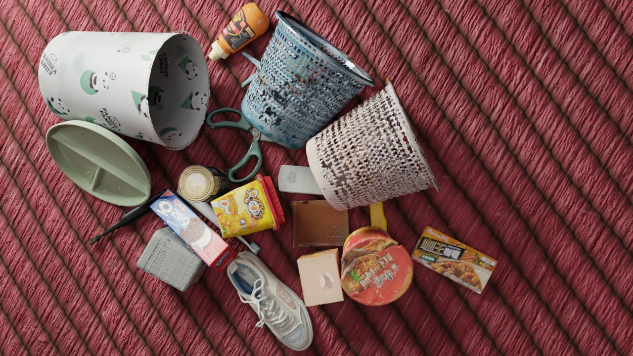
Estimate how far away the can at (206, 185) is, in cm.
93.4
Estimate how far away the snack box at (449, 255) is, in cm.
91.4
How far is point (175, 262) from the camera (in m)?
0.908
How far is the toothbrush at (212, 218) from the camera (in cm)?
97.3
